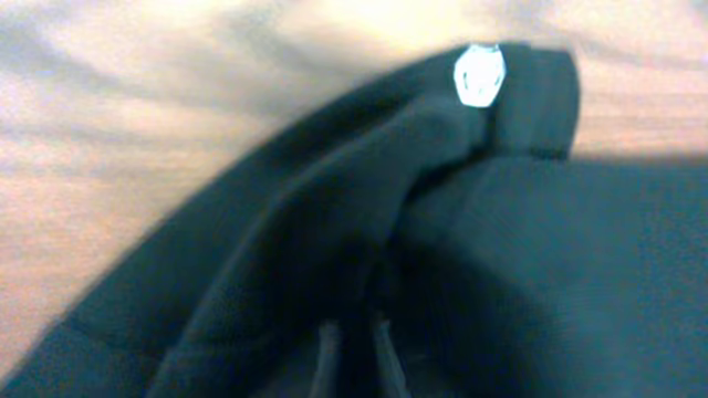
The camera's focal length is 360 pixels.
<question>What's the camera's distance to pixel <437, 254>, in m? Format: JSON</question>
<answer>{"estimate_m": 0.130}</answer>
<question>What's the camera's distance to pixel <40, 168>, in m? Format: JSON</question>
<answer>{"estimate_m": 0.119}</answer>
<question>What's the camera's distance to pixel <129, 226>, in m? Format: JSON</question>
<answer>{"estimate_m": 0.113}</answer>
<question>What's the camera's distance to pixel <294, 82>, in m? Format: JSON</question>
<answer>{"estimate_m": 0.138}</answer>
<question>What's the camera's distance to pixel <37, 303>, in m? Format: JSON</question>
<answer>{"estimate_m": 0.103}</answer>
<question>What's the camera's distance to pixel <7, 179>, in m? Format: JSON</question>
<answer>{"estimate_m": 0.117}</answer>
